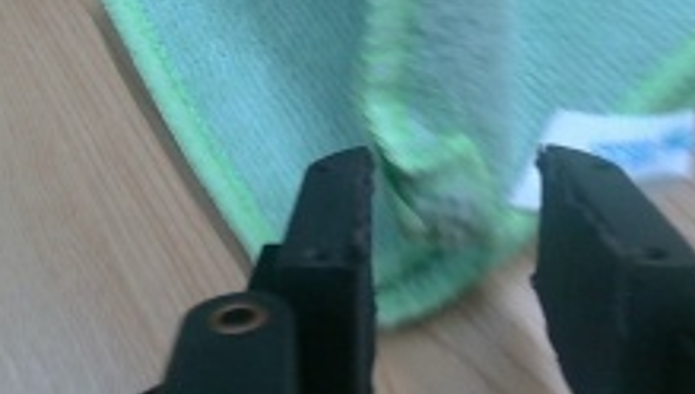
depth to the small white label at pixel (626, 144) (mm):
117
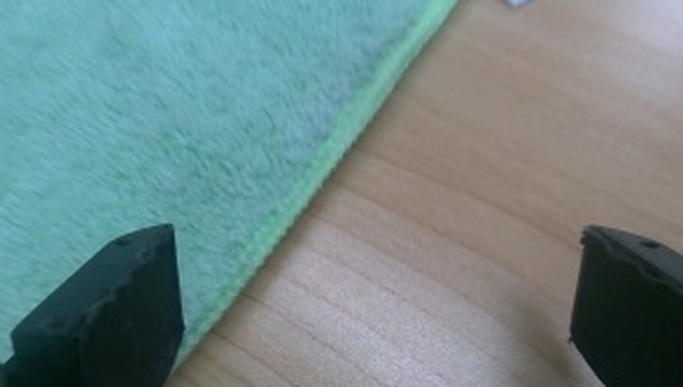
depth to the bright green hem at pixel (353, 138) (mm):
132
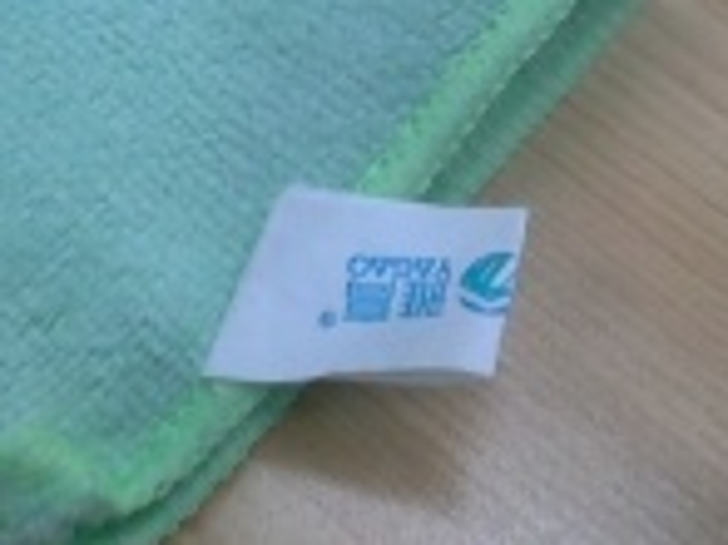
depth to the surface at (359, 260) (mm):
117
